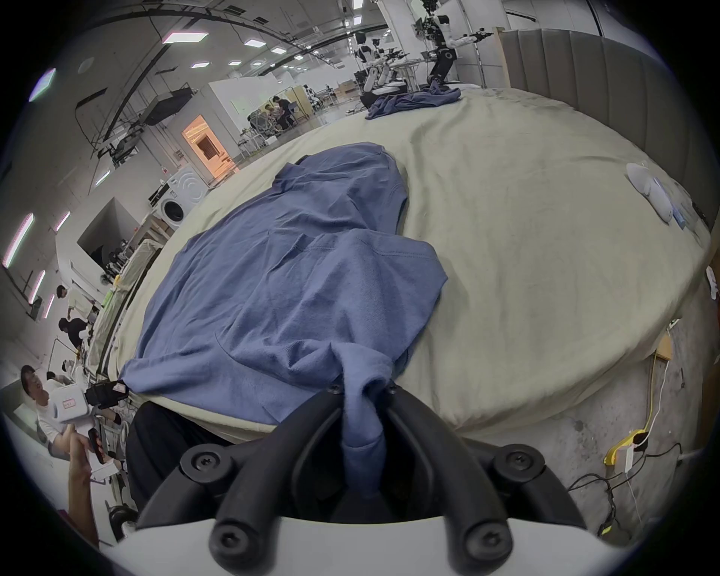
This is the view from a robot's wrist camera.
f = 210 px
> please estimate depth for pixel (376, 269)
About 14.7 cm.
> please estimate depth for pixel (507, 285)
I'd estimate 13.4 cm.
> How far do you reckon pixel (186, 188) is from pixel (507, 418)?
About 330.4 cm apart.
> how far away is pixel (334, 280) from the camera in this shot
Maybe 15.0 cm.
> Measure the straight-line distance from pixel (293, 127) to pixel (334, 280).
Roughly 734.4 cm.
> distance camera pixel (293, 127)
It's about 516.2 cm away.
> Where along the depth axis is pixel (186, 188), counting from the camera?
The depth is 195.8 cm.
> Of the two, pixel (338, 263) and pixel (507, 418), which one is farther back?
Pixel (338, 263) is the more distant one.
